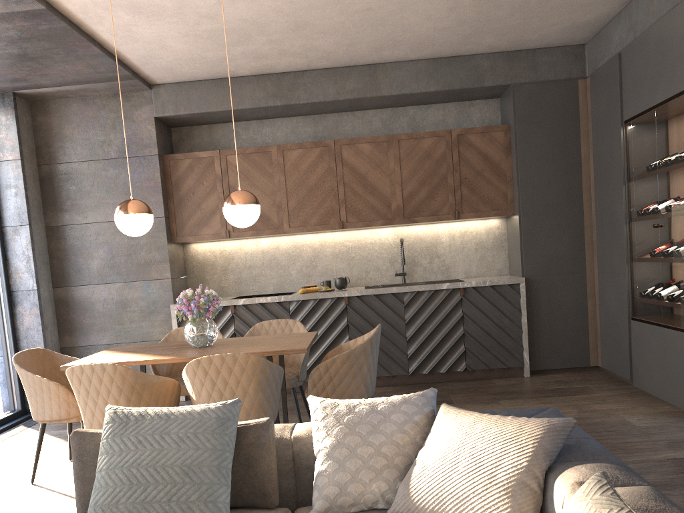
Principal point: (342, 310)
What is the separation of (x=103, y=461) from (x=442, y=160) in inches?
178

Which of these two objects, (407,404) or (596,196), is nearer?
(407,404)

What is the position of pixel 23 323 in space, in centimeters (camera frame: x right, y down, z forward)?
(-300, 12, 554)

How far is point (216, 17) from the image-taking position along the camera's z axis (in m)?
4.23

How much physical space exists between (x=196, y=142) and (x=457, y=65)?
2723 mm

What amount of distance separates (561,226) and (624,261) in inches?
31.7

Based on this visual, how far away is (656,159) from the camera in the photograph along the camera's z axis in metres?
4.34

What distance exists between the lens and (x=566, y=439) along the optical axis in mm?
1881

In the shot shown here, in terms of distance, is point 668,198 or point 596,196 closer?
point 668,198

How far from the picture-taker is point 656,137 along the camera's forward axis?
4.31 metres

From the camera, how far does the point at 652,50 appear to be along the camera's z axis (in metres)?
4.26

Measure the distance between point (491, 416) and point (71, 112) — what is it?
209 inches

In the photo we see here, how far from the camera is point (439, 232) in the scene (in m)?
6.13

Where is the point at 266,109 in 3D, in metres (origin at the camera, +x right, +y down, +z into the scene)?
(-0.73, -1.94, 5.69)

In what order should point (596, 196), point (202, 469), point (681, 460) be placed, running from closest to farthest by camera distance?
1. point (202, 469)
2. point (681, 460)
3. point (596, 196)

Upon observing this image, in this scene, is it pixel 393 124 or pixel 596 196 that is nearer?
pixel 596 196

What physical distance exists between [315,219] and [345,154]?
689 millimetres

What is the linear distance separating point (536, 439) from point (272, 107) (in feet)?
15.3

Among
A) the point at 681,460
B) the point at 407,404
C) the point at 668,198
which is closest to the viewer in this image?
the point at 407,404

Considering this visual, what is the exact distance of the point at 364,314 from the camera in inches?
223

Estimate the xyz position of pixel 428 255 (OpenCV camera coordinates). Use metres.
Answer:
(0.90, -0.57, 6.15)

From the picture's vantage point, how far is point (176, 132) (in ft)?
20.1

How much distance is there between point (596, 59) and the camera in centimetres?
523
